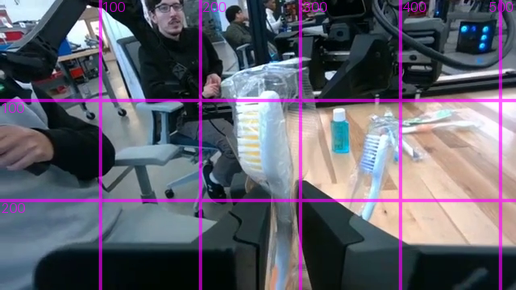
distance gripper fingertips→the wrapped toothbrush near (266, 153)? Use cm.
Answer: 2.8
